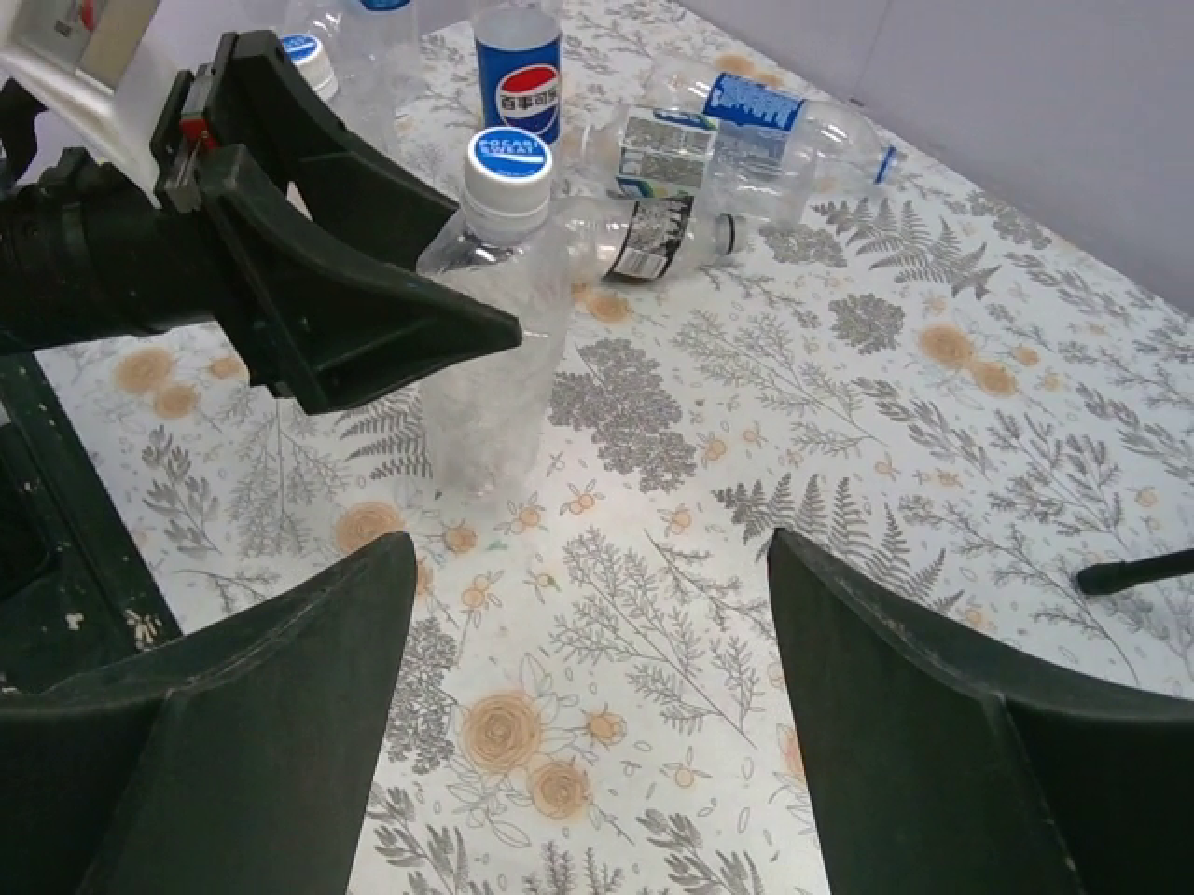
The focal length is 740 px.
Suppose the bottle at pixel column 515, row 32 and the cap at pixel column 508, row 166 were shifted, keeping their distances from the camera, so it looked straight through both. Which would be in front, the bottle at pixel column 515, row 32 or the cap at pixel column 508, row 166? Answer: the cap
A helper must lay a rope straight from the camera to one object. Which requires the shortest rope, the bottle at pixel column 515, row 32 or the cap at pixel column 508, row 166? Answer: the cap
